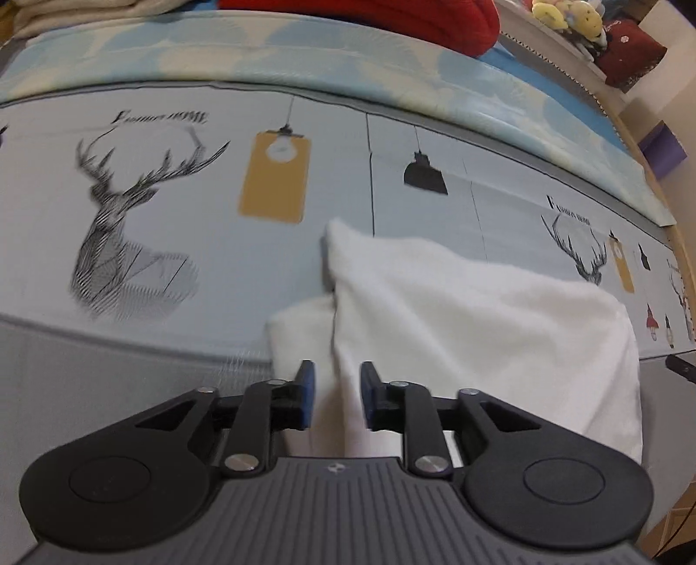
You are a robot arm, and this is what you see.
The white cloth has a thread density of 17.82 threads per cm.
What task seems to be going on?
Handling or folding white cloth

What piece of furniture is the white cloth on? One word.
Bed

Does the spot at pixel (113, 397) lie farther from the camera than the spot at pixel (344, 161)?
no

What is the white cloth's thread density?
17.82 threads per cm

Tell me the distance between the camera and the white garment at (457, 330). In cm, please.
The image puts the white garment at (457, 330) at a depth of 24.3 centimetres.

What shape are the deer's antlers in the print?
The antlers are curved and branching, with pointed tips.

